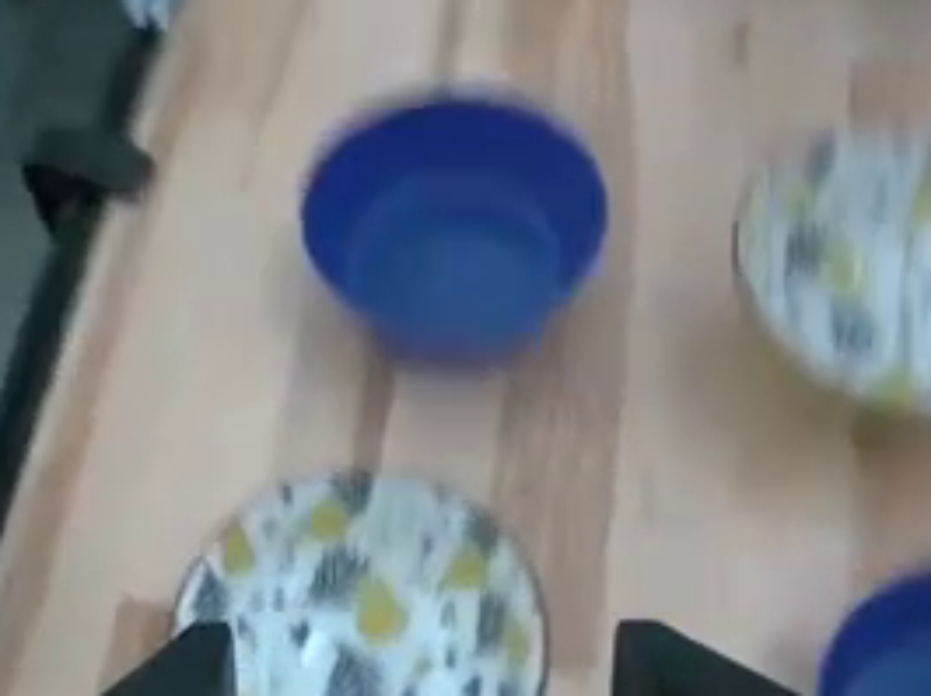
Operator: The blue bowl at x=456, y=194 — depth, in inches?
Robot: around 19 inches
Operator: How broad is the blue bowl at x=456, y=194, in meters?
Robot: around 0.11 meters
